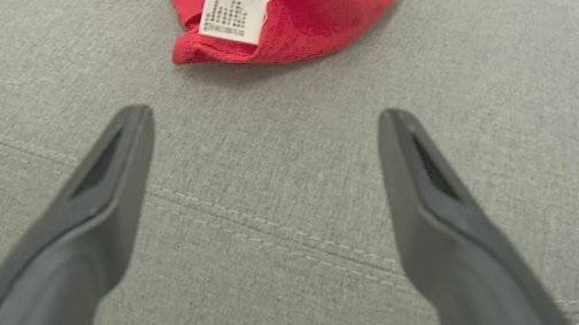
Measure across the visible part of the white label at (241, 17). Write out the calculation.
Physical size ~ 3.0 cm
Opposite edges: (204, 8), (263, 23)
Size in pixels = sqrt((263 - 204)**2 + (23 - 8)**2) = 61 px
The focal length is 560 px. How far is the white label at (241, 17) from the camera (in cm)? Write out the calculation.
Depth = focal length * physical size / size in pixels = 560 * 3.0 / 61 = 27.5 cm
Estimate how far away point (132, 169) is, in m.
0.089
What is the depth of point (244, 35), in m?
0.279
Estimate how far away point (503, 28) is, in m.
0.345
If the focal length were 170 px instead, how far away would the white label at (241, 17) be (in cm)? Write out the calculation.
Depth = focal length * physical size / size in pixels = 170 * 3.0 / 61 = 8.4 cm
